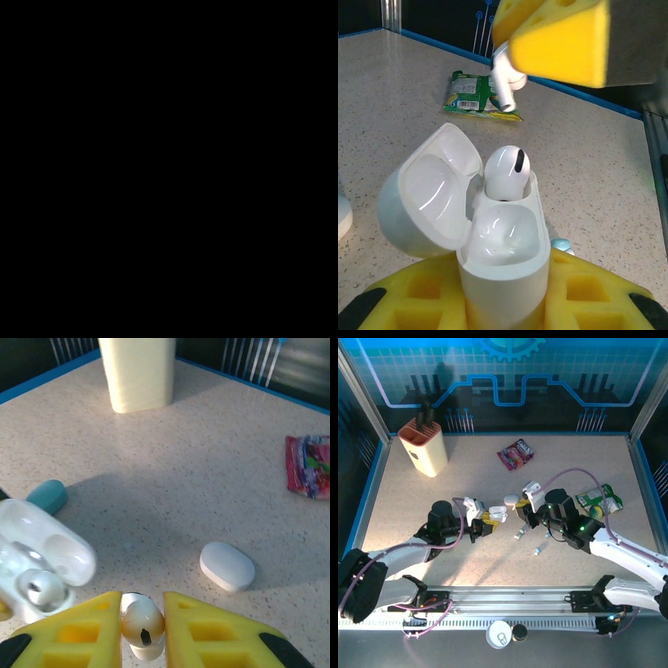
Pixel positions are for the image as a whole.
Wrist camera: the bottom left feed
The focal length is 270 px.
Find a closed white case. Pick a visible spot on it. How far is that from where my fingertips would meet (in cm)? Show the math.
Where the fingertips would meet: pixel (143, 605), depth ≈ 9.3 cm
Closed white case: pixel (227, 566), depth ≈ 28.2 cm
Ahead = object depth − fingertip depth = 28.2 − 9.3 = 18.9 cm
Right of the fingertips ≈ 9.2 cm
Down from the fingertips ≈ 2.9 cm
Total distance = √(ahead² + right² + down²) = √(18.9² + 9.2² + 2.9²) = 21.2 cm
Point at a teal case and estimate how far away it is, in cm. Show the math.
Position in the image: (46, 496)
Edge pixels: (39, 486), (61, 508)
Size in the image = √((61 − 39)² + (508 − 486)²) = 31 px
Physical size ≈ 4.3 cm
Distance from the camera = focal length × physical size / size in the image = 270 × 4.3 / 31 = 37.5 cm
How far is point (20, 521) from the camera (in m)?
0.137
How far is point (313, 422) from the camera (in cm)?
45.8
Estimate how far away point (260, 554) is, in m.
0.316
